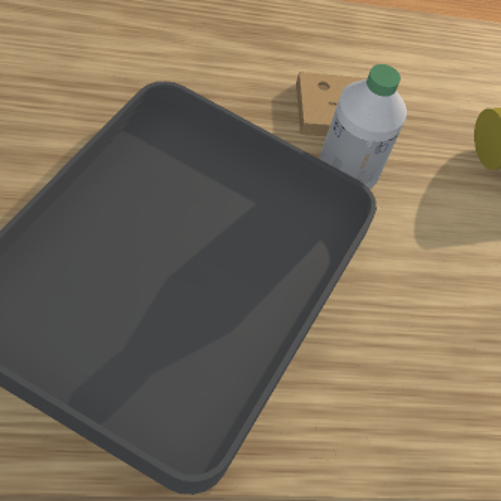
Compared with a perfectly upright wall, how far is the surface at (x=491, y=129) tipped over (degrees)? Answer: 0 deg
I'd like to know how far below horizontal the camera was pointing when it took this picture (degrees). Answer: 57 deg
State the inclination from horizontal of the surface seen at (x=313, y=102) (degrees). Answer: 0 deg
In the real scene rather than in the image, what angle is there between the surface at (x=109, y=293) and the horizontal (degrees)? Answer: 0 deg
